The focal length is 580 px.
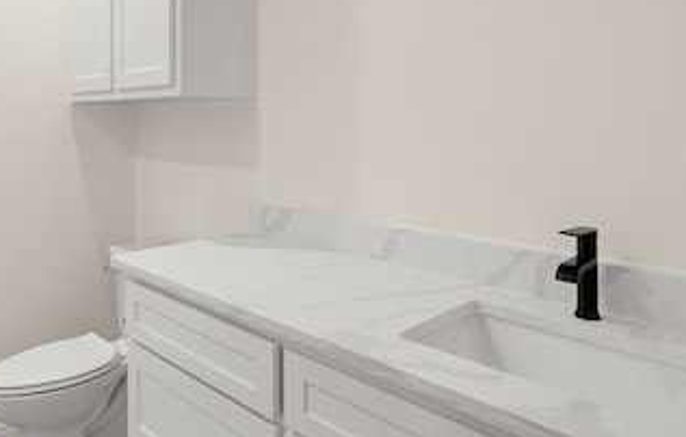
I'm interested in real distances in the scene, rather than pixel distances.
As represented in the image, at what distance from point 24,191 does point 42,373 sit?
30.4 inches

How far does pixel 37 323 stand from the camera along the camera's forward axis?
235cm

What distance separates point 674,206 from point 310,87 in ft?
3.36

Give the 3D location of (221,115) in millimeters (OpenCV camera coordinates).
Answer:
(-461, -392, 2104)

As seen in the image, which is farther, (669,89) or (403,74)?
(403,74)

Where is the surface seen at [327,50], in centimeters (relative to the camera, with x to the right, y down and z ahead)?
(-5, -52, 174)

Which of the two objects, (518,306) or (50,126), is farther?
(50,126)

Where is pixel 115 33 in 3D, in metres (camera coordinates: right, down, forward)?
(-0.82, -0.67, 1.94)

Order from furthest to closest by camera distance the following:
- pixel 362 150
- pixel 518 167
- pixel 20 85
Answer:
pixel 20 85 → pixel 362 150 → pixel 518 167

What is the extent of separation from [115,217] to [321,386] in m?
1.77

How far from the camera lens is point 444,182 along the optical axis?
156 cm

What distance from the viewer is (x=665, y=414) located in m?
0.88

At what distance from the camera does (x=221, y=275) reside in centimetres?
147

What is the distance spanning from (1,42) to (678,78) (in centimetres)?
224

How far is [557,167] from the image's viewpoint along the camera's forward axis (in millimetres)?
1366

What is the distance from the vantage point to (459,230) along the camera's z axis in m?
1.55

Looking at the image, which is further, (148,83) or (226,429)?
(148,83)

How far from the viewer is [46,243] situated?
2.33 meters

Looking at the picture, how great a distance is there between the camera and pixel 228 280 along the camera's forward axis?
1.43 meters

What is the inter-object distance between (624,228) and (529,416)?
2.05 ft

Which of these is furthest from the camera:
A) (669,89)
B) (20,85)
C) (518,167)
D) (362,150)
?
(20,85)

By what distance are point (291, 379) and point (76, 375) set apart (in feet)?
3.51

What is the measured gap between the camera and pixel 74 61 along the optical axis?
2174 mm
